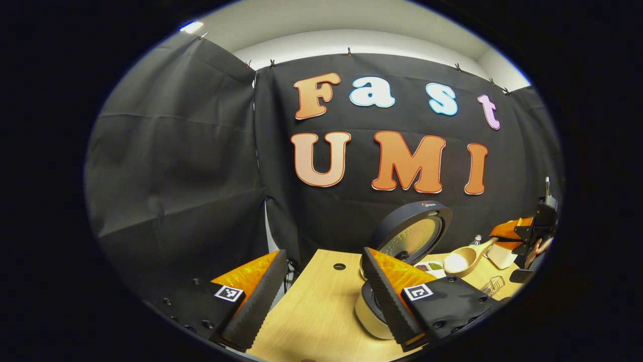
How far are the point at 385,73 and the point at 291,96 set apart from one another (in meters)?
0.559

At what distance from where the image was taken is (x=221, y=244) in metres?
0.590

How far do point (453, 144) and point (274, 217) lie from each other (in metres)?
1.142

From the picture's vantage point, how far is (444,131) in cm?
58.6

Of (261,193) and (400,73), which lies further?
(261,193)

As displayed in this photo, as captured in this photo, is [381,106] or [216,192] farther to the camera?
[381,106]

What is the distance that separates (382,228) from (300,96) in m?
0.850

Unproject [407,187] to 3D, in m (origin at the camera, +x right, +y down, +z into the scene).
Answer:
(0.407, 0.021, 0.681)

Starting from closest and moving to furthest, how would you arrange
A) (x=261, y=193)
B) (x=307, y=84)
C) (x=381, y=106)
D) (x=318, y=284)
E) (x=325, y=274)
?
(x=318, y=284)
(x=325, y=274)
(x=381, y=106)
(x=307, y=84)
(x=261, y=193)

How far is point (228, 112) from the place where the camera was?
65.2 centimetres

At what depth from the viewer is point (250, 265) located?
0.105 m

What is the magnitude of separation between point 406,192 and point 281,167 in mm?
689

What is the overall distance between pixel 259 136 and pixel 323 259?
33.45 inches

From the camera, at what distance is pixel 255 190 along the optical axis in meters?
0.877

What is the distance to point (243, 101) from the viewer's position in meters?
0.748

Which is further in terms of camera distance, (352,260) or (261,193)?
(261,193)

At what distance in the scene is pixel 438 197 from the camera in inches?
25.31

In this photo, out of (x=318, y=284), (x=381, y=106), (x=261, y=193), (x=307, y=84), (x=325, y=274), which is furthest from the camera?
(x=261, y=193)

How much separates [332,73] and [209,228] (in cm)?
108.1

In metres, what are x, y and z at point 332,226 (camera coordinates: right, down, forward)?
(0.063, 0.269, 0.851)

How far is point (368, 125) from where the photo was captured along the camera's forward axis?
2.282 feet

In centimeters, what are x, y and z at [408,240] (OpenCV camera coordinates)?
(19.9, 14.9, 30.8)

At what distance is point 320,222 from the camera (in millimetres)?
871
